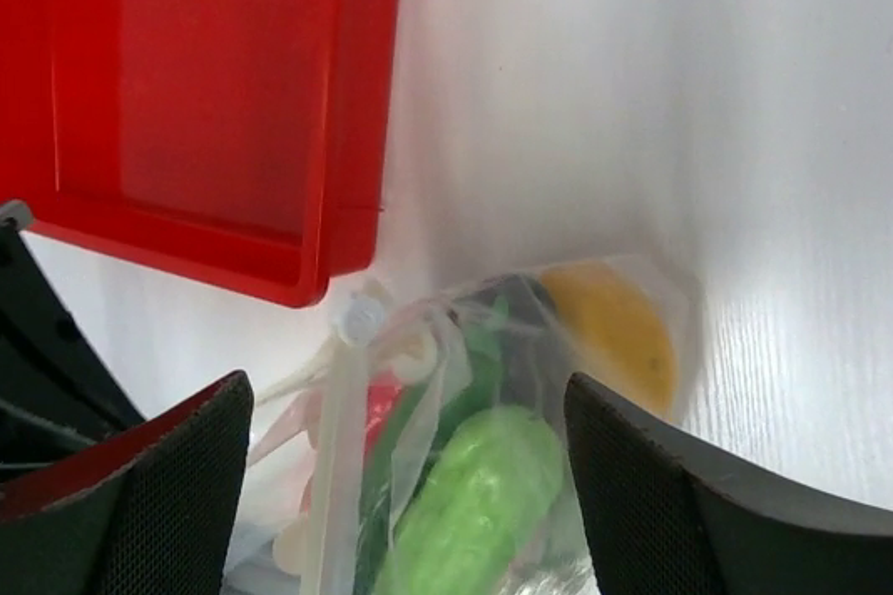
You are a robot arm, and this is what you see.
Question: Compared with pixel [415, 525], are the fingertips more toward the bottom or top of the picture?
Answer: The fingertips are nearer the top of the picture than pixel [415, 525].

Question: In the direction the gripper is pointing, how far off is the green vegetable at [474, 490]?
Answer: 14 mm in the pointing direction.

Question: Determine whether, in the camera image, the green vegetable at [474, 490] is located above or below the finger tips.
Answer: The green vegetable at [474, 490] appears below the finger tips in the camera image.

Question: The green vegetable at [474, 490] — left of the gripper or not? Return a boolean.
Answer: false

